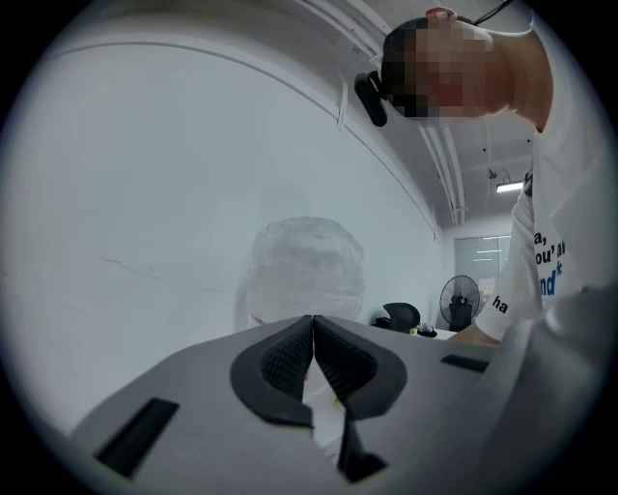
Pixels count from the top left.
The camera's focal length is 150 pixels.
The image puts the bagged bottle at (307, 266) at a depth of 23.0 cm.
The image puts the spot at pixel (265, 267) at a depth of 23.7 cm.
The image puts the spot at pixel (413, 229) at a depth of 123.0 cm.
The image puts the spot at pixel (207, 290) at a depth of 30.0 cm.
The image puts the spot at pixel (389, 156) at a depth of 107.8 cm.
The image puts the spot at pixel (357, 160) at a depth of 76.2 cm.
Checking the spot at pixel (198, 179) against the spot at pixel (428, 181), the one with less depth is the spot at pixel (198, 179).
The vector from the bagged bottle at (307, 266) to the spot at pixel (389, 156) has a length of 137.6 cm.
